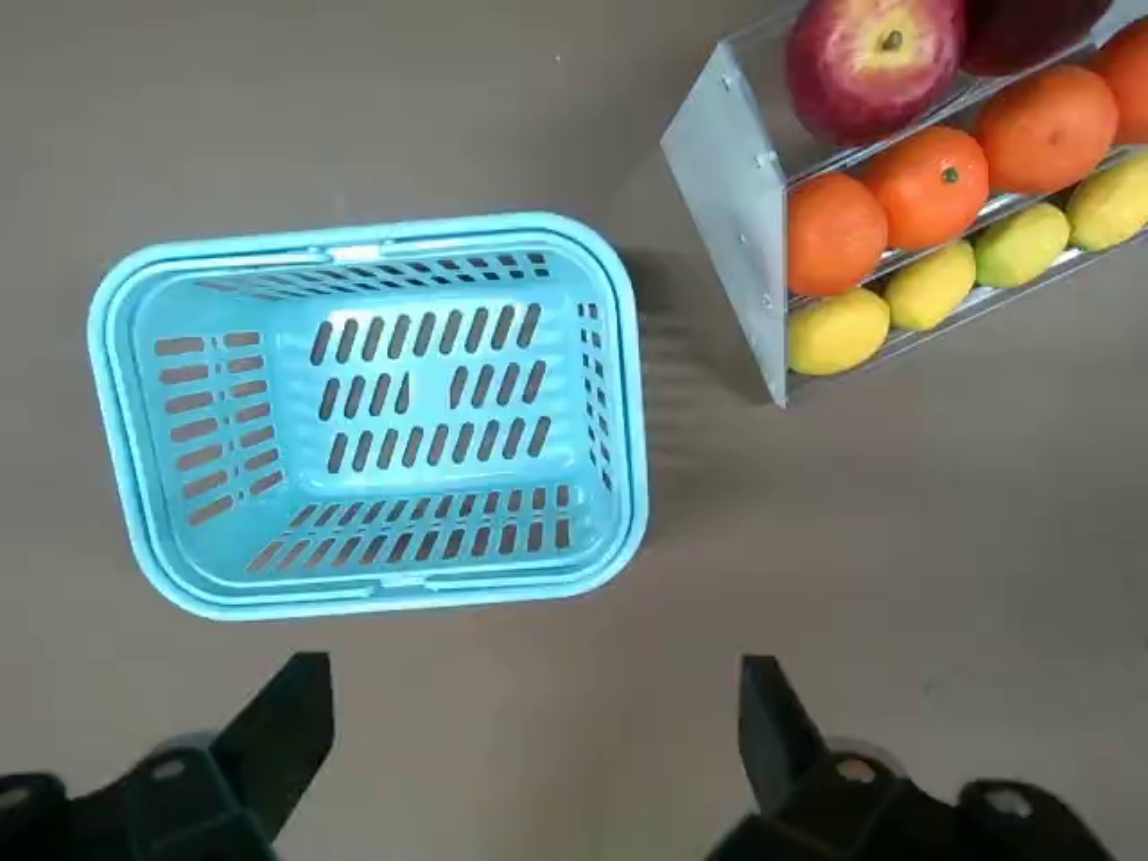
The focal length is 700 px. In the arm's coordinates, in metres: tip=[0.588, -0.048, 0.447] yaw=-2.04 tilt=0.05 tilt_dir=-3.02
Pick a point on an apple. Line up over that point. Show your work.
Apple: pixel (870, 63)
Where the gripper would land: (562, 413)
Offset right in the image ≈ 0.143 m
Offset up in the image ≈ 0.190 m
Image right, in the arm's axes = (cos(yaw), sin(yaw)) = (cos(-2.04), sin(-2.04)) = (-0.452, -0.892)
Image up, in the arm's axes = (-sin(yaw), cos(yaw)) = (0.892, -0.452)
Move = offset right × image right + offset up × image up = 0.143 × (-0.452, -0.892) + 0.190 × (0.892, -0.452) = (0.105, -0.213) m
Target = tip + move = (0.588, -0.048) + (0.105, -0.213) = (0.693, -0.261) m
Distance to move = √(0.105² + (-0.213)²) = 0.237 m
Lined up already (within 0.02 m)? 0.237 ≥ 0.02, so no
